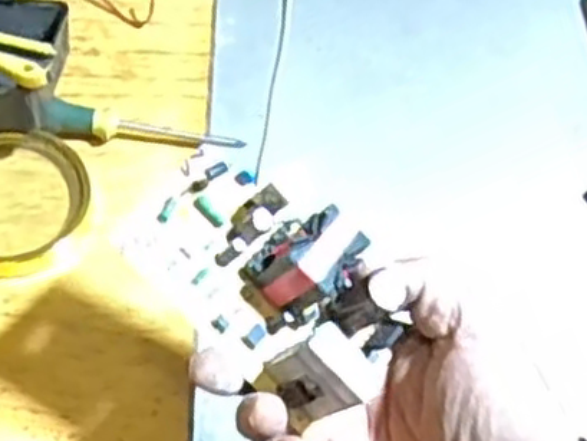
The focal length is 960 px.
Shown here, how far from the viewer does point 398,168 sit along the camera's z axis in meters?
1.261

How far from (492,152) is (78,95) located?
0.835 m

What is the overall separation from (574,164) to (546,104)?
101mm

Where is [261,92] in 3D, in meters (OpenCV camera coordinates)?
(-0.044, -0.167, 1.285)

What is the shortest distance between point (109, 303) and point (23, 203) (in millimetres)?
77

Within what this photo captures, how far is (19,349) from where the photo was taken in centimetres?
44.8

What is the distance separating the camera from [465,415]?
0.362 meters

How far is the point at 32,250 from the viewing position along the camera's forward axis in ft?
1.589

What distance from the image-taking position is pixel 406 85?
132.5 centimetres

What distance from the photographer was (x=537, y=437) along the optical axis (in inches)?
42.12

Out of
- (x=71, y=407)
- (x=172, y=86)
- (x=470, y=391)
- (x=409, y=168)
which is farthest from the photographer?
(x=409, y=168)

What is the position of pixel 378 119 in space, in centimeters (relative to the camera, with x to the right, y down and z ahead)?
(10.7, -13.0, 129.2)

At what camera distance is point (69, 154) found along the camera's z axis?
50.4 cm

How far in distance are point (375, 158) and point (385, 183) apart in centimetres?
3.5

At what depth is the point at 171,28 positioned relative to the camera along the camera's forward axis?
587mm

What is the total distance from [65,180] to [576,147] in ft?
3.075

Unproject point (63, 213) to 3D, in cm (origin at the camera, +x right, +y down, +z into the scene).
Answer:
(-12.1, -0.4, 49.8)

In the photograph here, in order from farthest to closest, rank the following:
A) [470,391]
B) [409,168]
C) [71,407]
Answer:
1. [409,168]
2. [71,407]
3. [470,391]

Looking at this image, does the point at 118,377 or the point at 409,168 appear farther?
the point at 409,168

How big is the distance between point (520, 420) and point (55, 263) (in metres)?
0.722

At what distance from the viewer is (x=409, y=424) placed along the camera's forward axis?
38.7cm

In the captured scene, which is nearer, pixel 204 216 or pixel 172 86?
pixel 204 216
